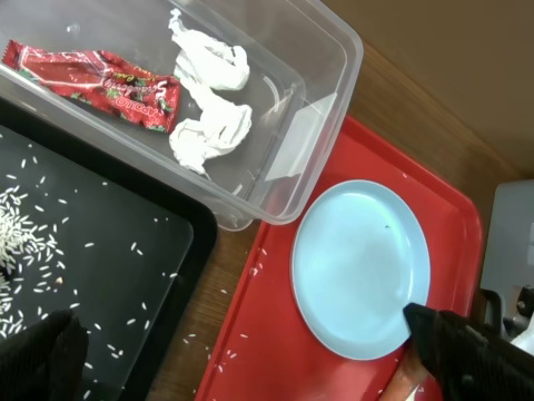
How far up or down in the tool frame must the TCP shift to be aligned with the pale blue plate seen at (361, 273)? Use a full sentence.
The up/down offset of the pale blue plate seen at (361, 273) from the tool axis, in the gripper's own frame, is 17.2 centimetres down.

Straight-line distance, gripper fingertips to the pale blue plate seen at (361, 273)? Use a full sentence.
The distance separating the pale blue plate seen at (361, 273) from the fingertips is 32.4 centimetres.

